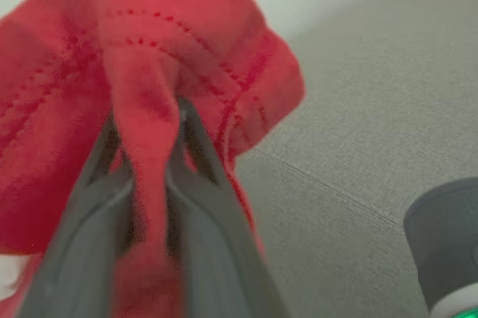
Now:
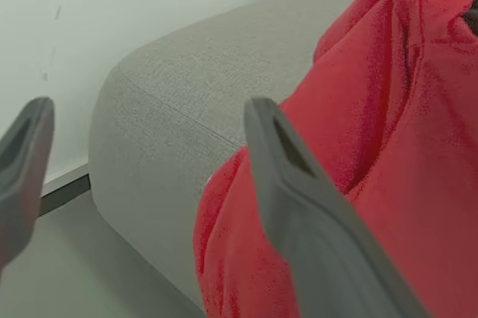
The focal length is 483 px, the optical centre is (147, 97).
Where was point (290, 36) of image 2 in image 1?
[351, 63]
